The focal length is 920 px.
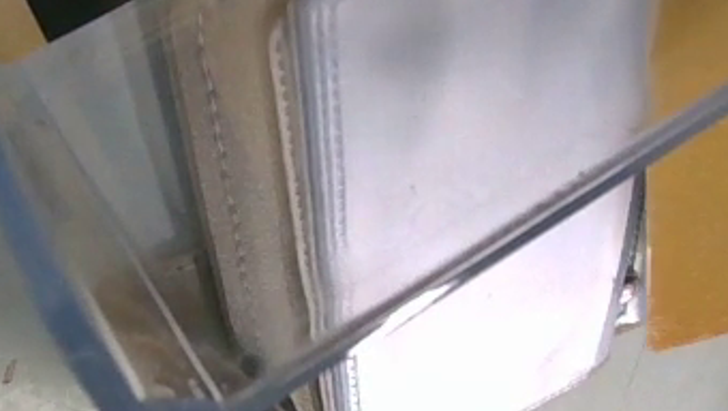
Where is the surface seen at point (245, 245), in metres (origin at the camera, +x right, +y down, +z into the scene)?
(-0.016, 0.005, 0.124)

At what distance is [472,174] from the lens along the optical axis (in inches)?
5.29

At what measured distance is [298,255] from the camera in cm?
12.7

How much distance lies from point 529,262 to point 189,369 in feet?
0.189

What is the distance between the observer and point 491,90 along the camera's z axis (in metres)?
0.128

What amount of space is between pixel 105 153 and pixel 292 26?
0.088 ft

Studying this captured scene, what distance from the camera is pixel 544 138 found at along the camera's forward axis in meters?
0.137

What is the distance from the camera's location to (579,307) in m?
0.164

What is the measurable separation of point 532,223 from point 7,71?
0.082m

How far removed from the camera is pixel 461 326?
0.152 meters

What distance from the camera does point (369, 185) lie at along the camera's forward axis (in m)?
0.126

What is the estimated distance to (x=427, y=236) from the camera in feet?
0.447

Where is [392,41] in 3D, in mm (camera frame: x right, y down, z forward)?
(3, -20, 116)

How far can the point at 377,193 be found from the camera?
0.127 meters

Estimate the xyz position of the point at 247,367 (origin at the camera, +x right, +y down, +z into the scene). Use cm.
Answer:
(-1.7, 2.4, 13.4)

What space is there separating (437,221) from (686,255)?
0.163 ft

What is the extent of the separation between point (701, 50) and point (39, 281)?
9.8 cm

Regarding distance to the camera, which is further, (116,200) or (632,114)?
(632,114)

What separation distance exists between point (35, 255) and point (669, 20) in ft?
0.300
